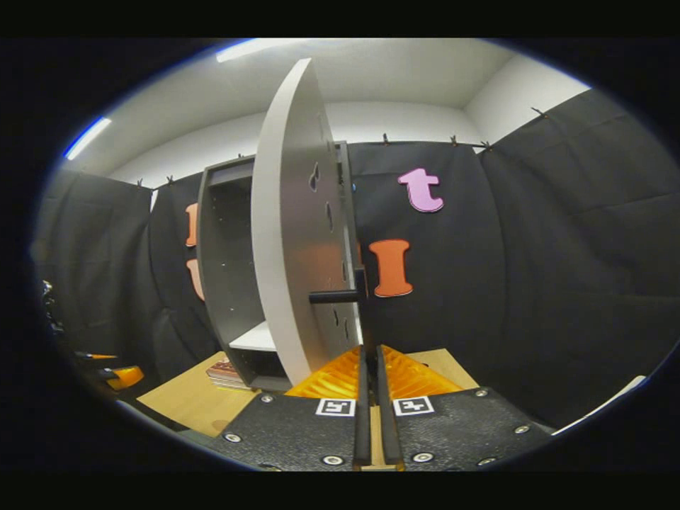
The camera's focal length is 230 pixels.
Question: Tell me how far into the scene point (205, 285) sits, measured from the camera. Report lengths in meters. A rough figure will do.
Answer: That's 0.52 meters.

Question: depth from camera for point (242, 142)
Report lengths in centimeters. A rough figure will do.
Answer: The depth is 175 centimeters.

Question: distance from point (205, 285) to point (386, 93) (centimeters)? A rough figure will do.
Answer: Roughly 225 centimeters.

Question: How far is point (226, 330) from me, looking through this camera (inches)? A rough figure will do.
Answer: Around 23 inches.

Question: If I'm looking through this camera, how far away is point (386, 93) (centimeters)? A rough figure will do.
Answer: Around 160 centimeters.

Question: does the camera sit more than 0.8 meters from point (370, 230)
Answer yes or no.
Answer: yes

